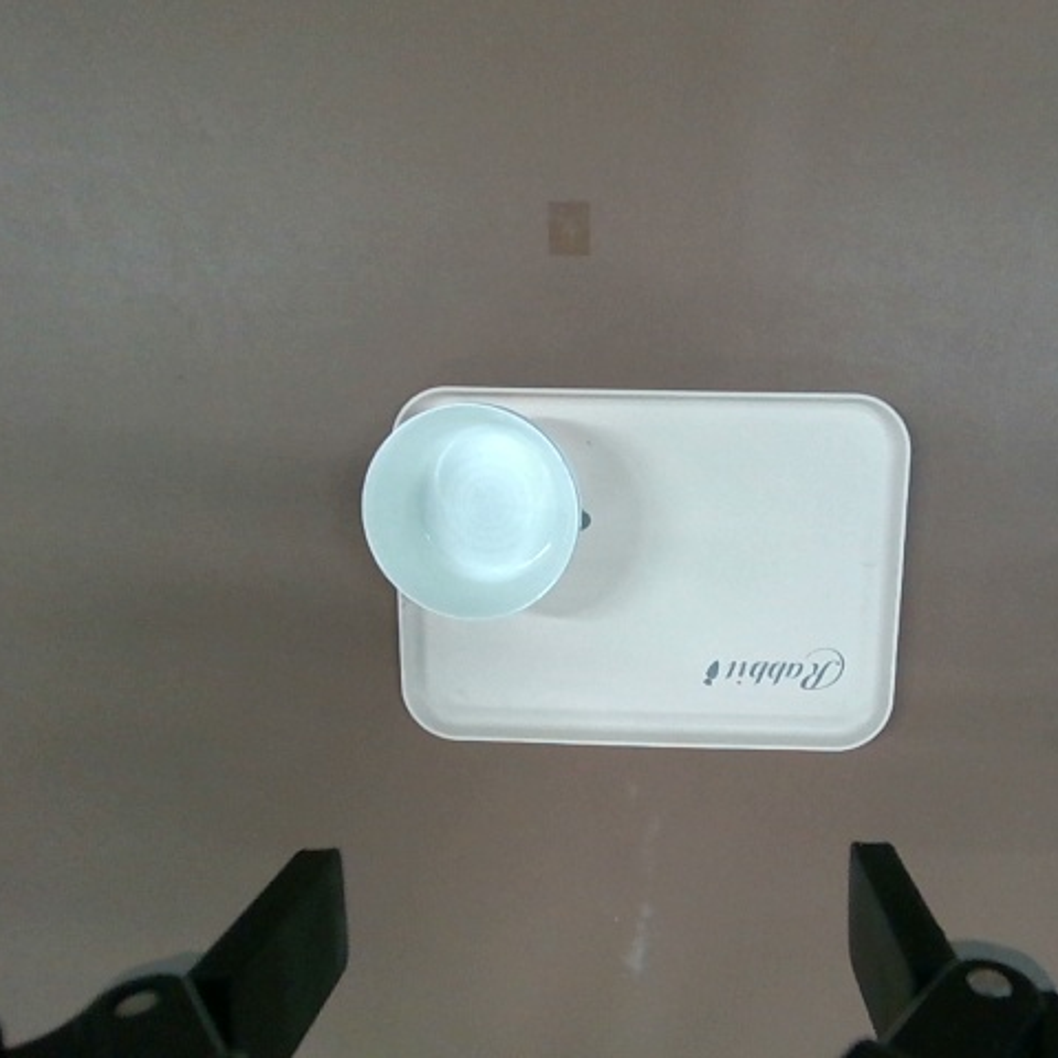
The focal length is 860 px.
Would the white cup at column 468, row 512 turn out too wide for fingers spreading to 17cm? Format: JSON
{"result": false}
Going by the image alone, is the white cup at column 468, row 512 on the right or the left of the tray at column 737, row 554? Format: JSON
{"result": "left"}
